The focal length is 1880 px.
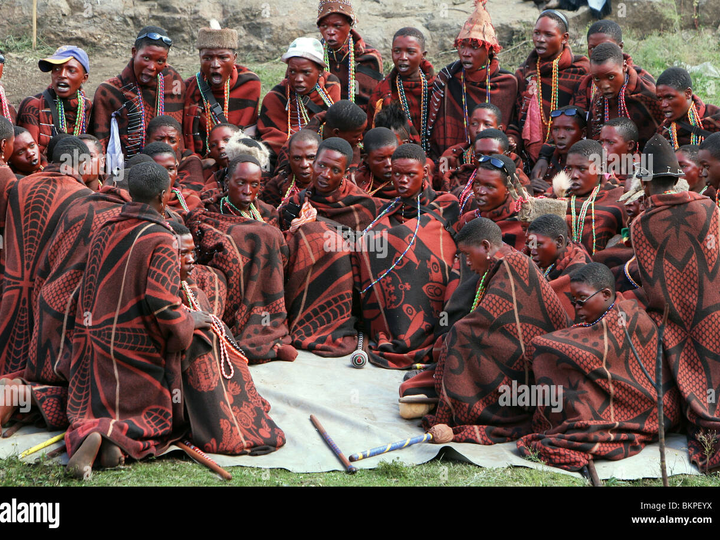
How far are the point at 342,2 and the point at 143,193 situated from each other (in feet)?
27.5

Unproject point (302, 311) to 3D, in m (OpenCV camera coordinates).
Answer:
(-0.44, 0.32, 14.39)

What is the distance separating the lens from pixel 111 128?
54.4 ft

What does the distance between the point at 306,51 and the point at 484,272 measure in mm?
5716

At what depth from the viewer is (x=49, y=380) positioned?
11207 millimetres

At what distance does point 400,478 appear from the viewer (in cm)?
1003

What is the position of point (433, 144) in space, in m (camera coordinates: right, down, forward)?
(0.68, -1.17, 17.58)

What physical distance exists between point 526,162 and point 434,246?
2701 mm

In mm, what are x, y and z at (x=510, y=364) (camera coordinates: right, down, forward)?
(902, 563, 11237)

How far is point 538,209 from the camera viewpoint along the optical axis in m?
13.7

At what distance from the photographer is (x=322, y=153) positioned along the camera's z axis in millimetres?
14890

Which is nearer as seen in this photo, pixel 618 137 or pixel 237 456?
pixel 237 456

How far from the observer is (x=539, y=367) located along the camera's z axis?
10.8 meters

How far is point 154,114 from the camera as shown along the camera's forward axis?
16980 millimetres

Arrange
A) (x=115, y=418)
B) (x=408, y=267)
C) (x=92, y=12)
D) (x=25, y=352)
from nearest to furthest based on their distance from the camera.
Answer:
1. (x=115, y=418)
2. (x=25, y=352)
3. (x=408, y=267)
4. (x=92, y=12)

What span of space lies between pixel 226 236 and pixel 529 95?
424 cm

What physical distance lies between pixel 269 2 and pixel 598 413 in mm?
16320

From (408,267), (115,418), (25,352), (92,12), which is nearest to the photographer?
(115,418)

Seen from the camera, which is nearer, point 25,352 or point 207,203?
point 25,352

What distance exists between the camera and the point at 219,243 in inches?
546

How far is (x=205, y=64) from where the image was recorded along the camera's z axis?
17.5 metres

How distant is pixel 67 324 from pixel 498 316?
2.58 metres

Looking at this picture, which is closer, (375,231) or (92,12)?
(375,231)
